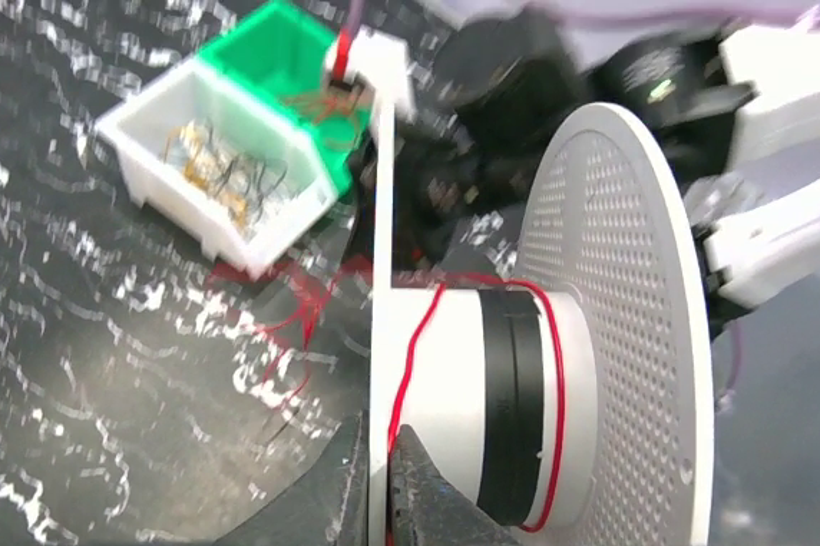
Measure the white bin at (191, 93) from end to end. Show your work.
Actual size ≈ 19.0 cm
Edges: (129, 100), (305, 231)
Apparent size = √((305 − 129)² + (231 − 100)²) = 219 px
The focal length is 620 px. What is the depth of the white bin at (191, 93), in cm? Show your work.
Depth = focal length × actual size / apparent size = 620 × 19.0 / 219 = 53.8 cm
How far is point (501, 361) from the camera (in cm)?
17.5
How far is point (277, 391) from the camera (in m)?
0.541
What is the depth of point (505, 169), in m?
0.378
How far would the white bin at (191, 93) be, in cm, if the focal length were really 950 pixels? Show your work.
Depth = focal length × actual size / apparent size = 950 × 19.0 / 219 = 82.4 cm
